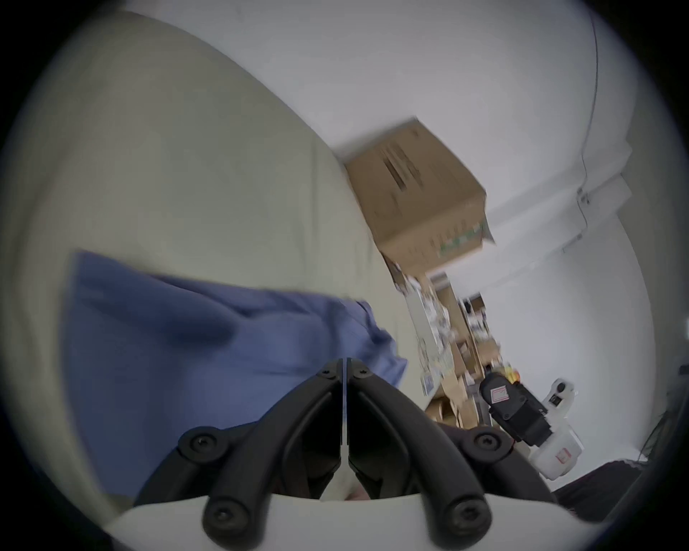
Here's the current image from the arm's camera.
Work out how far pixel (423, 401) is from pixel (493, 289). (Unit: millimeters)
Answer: 2809 millimeters
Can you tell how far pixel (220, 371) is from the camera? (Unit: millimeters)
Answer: 138 millimeters
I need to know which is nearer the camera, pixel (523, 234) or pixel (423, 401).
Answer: pixel (423, 401)
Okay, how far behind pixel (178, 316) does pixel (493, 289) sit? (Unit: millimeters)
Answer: 2410 millimeters
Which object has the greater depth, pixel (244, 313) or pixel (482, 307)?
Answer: pixel (482, 307)
